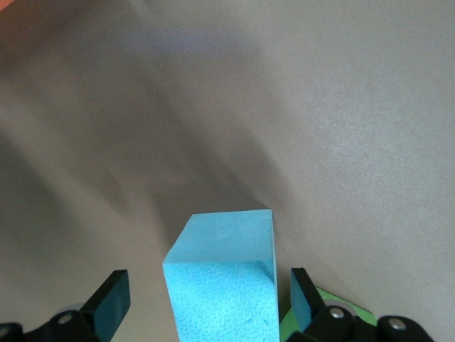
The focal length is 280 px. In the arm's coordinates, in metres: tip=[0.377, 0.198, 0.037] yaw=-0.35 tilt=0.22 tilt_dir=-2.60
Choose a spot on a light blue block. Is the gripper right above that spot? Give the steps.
Light blue block: pixel (224, 274)
Where the gripper would land: (211, 272)
Gap right in the picture ≈ 0.011 m
Gap up in the picture ≈ 0.014 m
Picture right, in the arm's axes = (cos(yaw), sin(yaw)) = (cos(-0.35), sin(-0.35)) = (0.939, -0.343)
Picture up, in the arm's axes = (-sin(yaw), cos(yaw)) = (0.343, 0.939)
Move = gap right × picture right + gap up × picture up = 0.011 × (0.939, -0.343) + 0.014 × (0.343, 0.939) = (0.015, 0.009) m
Goal = tip + move = (0.377, 0.198) + (0.015, 0.009) = (0.392, 0.207) m
Length of the move = √(0.015² + 0.009²) = 0.017 m
Lined up (within 0.02 m)? 0.017 < 0.02, so yes
